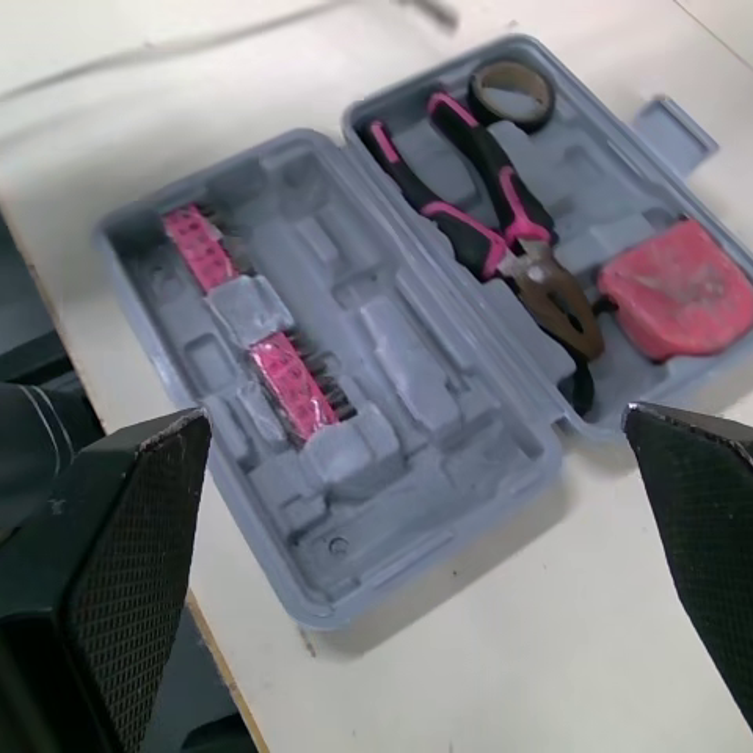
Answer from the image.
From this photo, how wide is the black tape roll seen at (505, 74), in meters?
0.045 m
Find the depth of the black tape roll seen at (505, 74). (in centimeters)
31.9 cm
